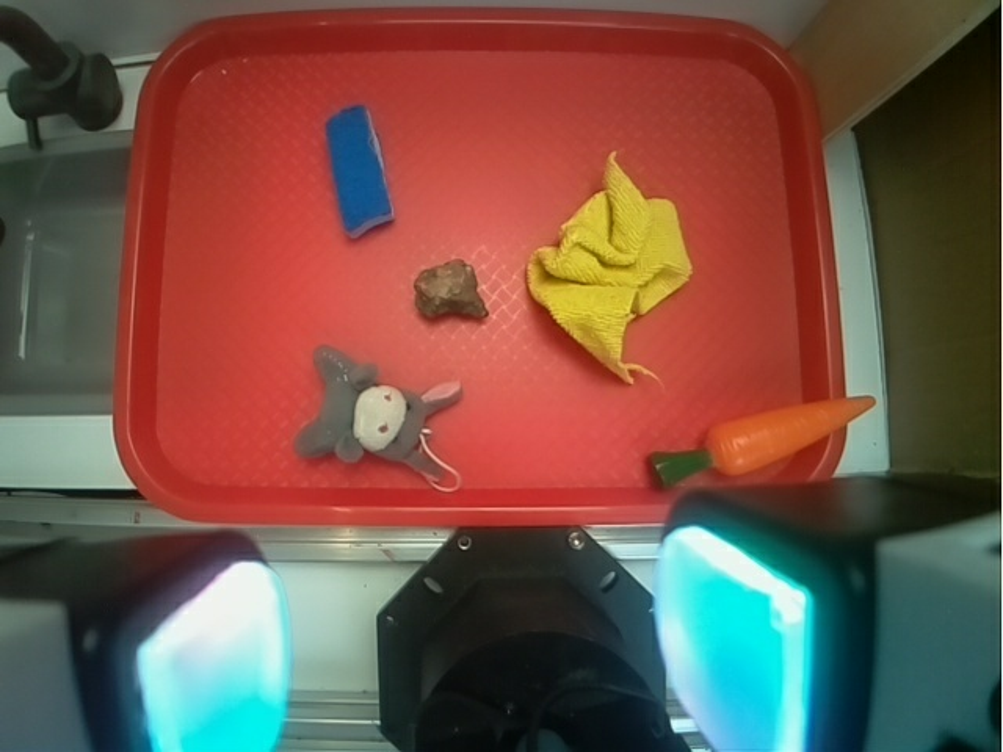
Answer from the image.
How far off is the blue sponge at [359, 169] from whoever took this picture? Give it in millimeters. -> 310 mm
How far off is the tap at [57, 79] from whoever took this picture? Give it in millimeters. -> 285 mm
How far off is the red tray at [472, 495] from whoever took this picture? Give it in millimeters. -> 295 mm
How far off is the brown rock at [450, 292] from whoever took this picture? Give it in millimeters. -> 296 mm
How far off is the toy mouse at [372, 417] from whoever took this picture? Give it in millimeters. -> 279 mm
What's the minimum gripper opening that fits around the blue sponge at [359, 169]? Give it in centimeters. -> 3.1 cm
